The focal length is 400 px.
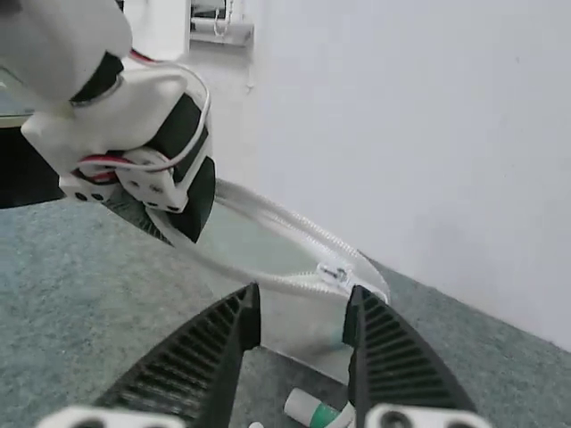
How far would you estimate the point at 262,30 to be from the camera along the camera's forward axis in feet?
1.84

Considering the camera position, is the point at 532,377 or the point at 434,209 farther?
the point at 434,209

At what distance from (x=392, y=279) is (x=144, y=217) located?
334 millimetres

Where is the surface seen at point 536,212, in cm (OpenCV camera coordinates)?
(22.7, -0.2, 37.9)

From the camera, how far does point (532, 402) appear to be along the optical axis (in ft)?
1.05

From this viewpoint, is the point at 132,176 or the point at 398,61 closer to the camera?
the point at 132,176

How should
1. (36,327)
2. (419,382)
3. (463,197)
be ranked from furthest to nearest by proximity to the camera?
(463,197) → (36,327) → (419,382)

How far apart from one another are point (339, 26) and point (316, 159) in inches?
6.42

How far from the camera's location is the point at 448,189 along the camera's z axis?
429mm

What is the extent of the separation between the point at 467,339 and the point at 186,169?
328 mm

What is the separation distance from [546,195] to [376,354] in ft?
1.16

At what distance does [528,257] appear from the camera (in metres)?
0.39

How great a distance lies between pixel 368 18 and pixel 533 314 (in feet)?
1.19

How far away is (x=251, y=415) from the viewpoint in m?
0.28

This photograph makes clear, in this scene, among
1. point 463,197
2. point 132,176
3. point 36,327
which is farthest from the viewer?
point 463,197

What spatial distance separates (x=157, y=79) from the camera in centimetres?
15.7

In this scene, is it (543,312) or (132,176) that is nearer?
(132,176)

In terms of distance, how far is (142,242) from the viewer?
1.509 feet

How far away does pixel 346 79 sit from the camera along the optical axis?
0.49m

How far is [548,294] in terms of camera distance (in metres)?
0.39

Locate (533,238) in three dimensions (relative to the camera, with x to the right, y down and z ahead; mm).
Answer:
(228, 23, 386)

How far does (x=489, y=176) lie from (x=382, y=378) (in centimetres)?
36.6

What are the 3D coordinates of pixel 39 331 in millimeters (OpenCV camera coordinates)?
(-205, 94, 325)
